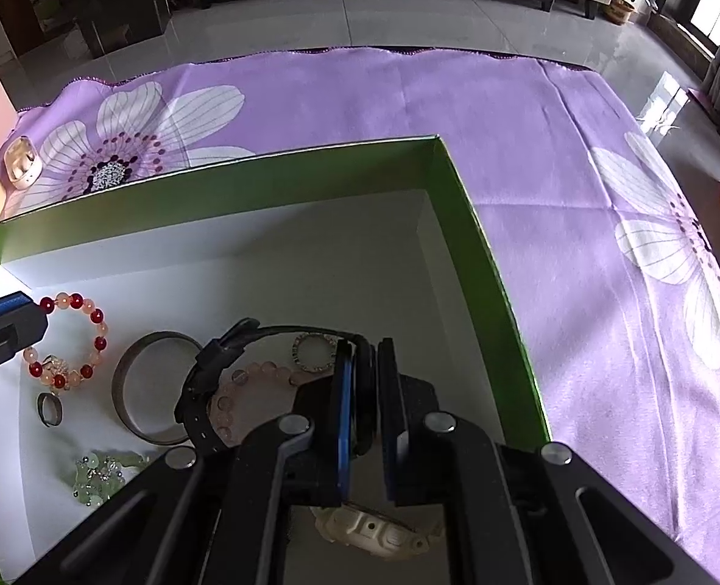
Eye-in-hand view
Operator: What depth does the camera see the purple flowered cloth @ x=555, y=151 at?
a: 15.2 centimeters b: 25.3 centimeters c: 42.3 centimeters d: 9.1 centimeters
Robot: b: 25.3 centimeters
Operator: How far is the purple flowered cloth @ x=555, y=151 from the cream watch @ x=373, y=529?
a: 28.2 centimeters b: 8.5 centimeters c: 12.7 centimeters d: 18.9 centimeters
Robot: a: 28.2 centimeters
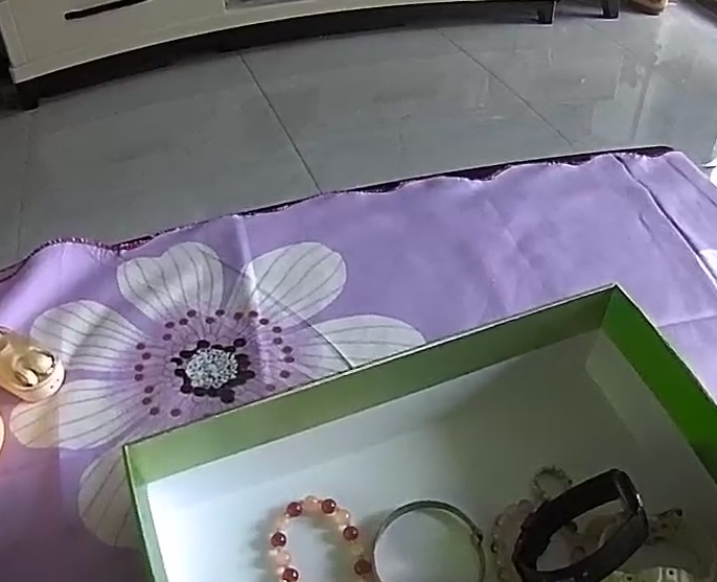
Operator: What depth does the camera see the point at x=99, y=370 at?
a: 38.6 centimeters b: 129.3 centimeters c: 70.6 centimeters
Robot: a: 38.6 centimeters
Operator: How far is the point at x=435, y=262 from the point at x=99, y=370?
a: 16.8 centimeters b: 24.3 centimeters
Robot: b: 24.3 centimeters
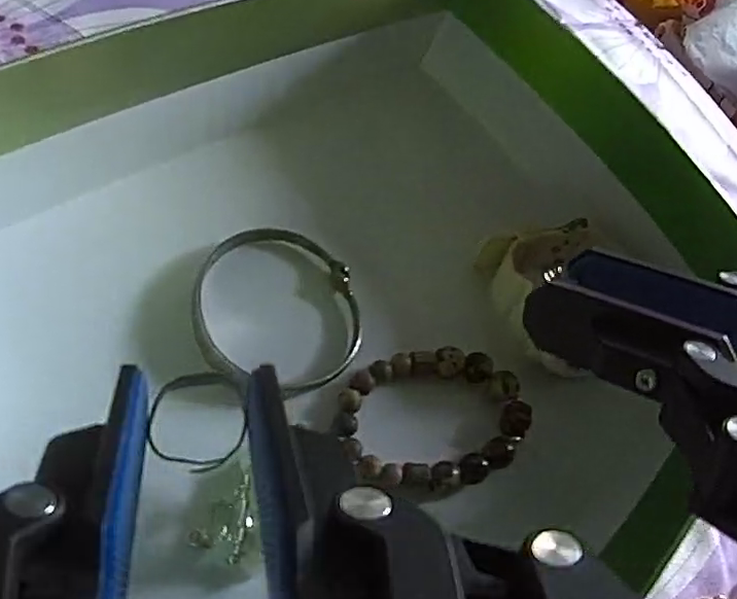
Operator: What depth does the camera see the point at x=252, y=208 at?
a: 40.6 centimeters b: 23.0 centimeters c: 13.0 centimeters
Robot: b: 23.0 centimeters
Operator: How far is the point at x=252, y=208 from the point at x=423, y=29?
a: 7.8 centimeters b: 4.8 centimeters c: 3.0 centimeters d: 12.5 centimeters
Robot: d: 12.5 centimeters
